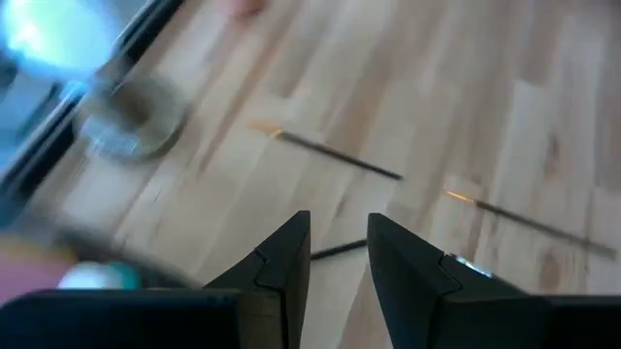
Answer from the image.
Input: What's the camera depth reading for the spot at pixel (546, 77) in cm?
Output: 35.5 cm
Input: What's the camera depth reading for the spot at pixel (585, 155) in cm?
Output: 31.9 cm
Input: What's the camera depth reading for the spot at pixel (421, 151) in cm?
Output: 32.0 cm
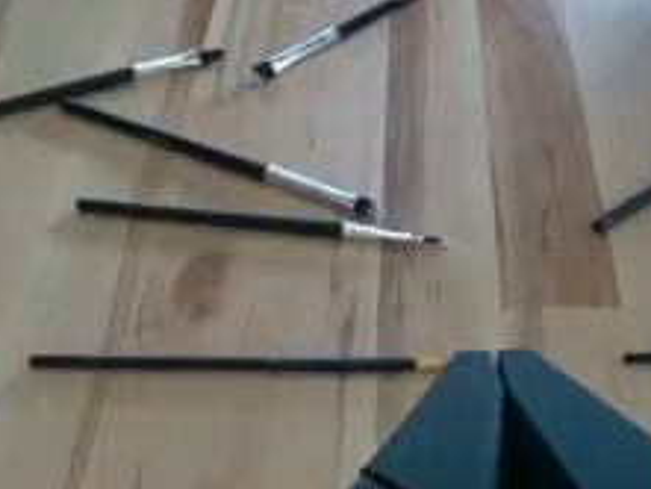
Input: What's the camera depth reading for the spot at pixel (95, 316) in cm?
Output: 34.5 cm
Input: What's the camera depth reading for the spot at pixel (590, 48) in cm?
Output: 44.8 cm
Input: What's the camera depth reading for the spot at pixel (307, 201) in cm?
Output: 38.2 cm
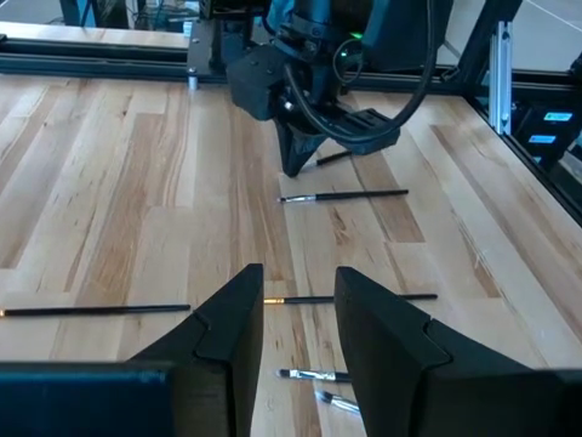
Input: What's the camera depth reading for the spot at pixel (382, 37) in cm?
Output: 25.0 cm
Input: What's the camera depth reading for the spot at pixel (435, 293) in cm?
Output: 33.8 cm
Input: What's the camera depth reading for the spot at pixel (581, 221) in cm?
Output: 43.5 cm
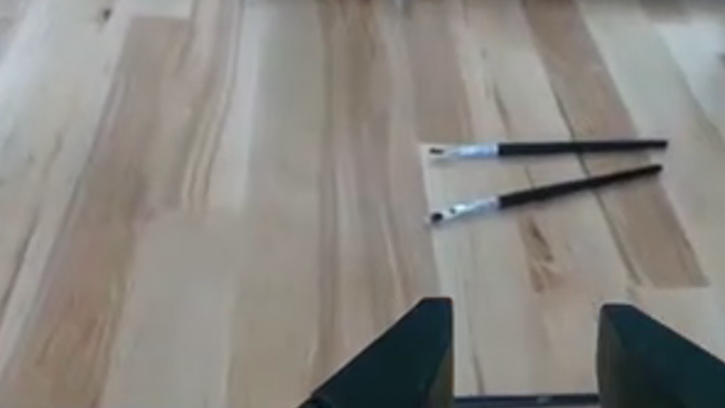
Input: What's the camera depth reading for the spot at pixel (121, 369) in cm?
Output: 31.4 cm
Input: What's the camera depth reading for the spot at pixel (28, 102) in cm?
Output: 43.1 cm
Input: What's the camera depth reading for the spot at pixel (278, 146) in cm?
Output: 42.1 cm
